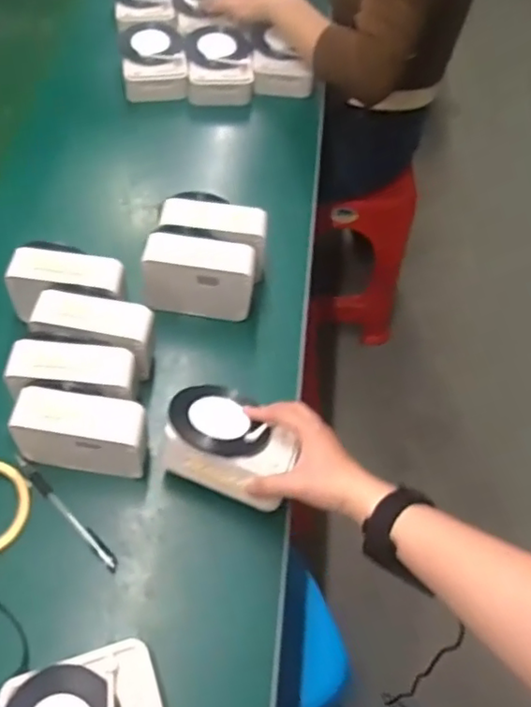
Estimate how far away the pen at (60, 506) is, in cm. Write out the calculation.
Edge pixels: (16, 456), (116, 567)
Real size across the line of sight ~ 15.2 cm
Apparent size = sqrt((116 - 16)**2 + (567 - 456)**2) = 149 px
Focal length ~ 610 px
Distance = focal length * real size / apparent size = 610 * 15.2 / 149 = 62.2 cm
